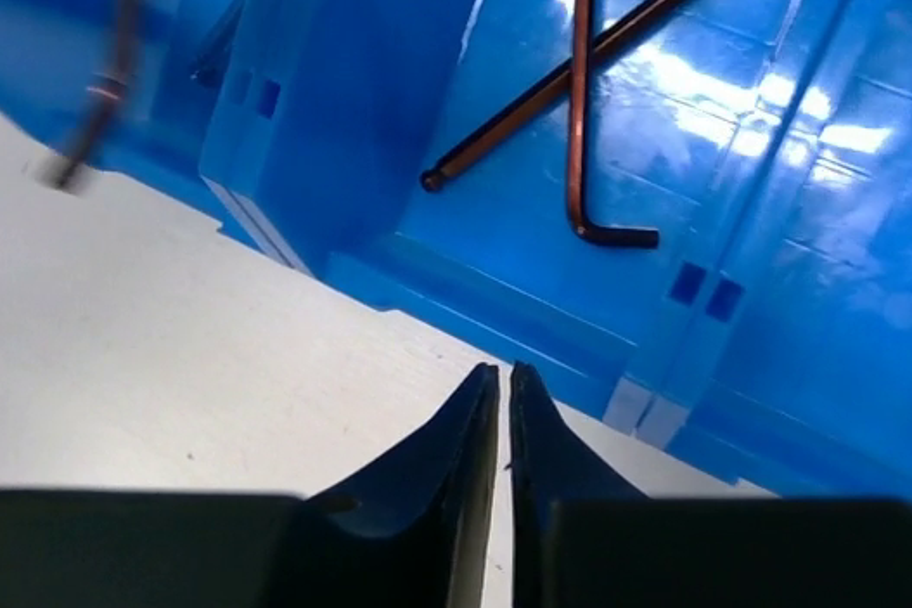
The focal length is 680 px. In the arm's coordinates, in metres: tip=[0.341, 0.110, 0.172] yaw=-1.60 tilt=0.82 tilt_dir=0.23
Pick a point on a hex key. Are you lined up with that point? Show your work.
Hex key: pixel (611, 44)
Spot straight below the gripper: (611, 309)
Error right in the image: about 0.000 m
Error up in the image: about 0.110 m
Image right, in the arm's axes = (cos(yaw), sin(yaw)) = (cos(-1.60), sin(-1.60)) = (-0.029, -1.000)
Image up, in the arm's axes = (-sin(yaw), cos(yaw)) = (1.000, -0.029)
Move = error right * image right + error up * image up = 0.000 * (-0.029, -1.000) + 0.110 * (1.000, -0.029) = (0.110, -0.003) m
Goal = tip + move = (0.341, 0.110) + (0.110, -0.003) = (0.451, 0.107) m
Length of the move = sqrt(0.110^2 + (-0.003)^2) = 0.110 m
Lined up (within 0.02 m)? 0.110 >= 0.02, so no
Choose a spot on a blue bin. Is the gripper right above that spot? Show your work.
Blue bin: pixel (841, 139)
Spot straight below the gripper: (611, 309)
Error right in the image: about 0.091 m
Error up in the image: about 0.072 m
Image right, in the arm's axes = (cos(yaw), sin(yaw)) = (cos(-1.60), sin(-1.60)) = (-0.029, -1.000)
Image up, in the arm's axes = (-sin(yaw), cos(yaw)) = (1.000, -0.029)
Move = error right * image right + error up * image up = 0.091 * (-0.029, -1.000) + 0.072 * (1.000, -0.029) = (0.069, -0.093) m
Goal = tip + move = (0.341, 0.110) + (0.069, -0.093) = (0.410, 0.017) m
Length of the move = sqrt(0.069^2 + (-0.093)^2) = 0.116 m
Lined up (within 0.02 m)? 0.116 >= 0.02, so no
